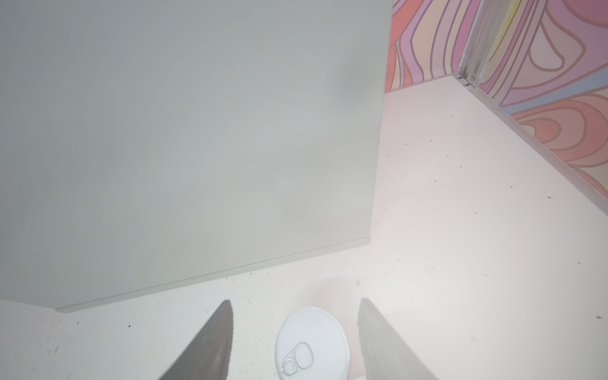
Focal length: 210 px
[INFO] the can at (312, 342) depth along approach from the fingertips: 65 millimeters.
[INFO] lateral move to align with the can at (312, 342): 23 millimeters to the right.
